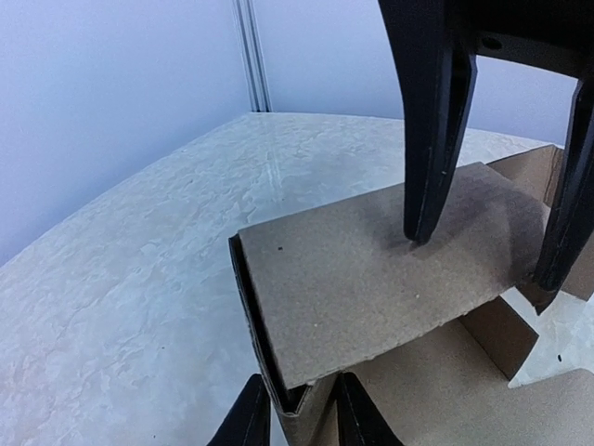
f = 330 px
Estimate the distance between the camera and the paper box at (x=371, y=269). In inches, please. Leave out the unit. 3.2
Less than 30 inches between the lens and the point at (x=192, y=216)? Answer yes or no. yes
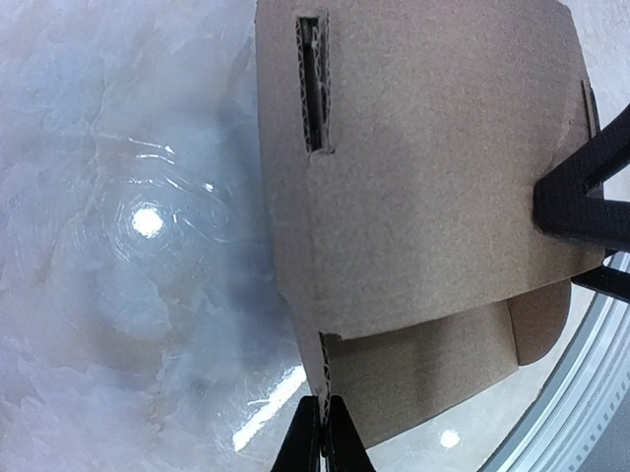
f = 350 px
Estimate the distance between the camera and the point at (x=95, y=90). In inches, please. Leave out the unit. 4.2
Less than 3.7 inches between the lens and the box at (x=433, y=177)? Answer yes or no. yes
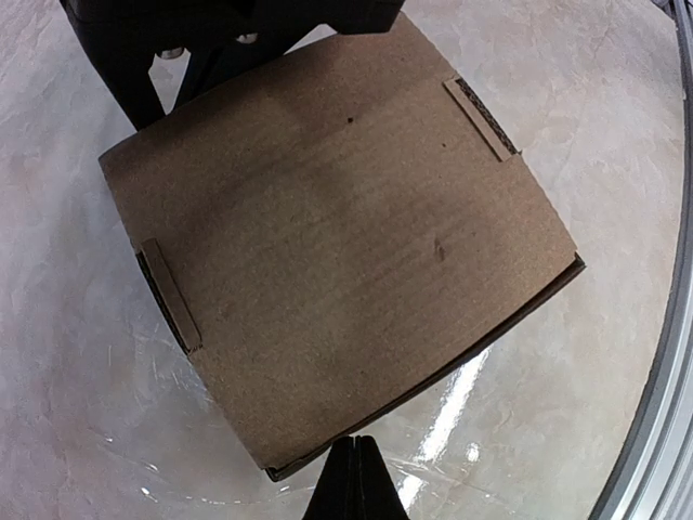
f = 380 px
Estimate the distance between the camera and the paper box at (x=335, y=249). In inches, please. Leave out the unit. 3.8
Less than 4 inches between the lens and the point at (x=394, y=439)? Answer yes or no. no
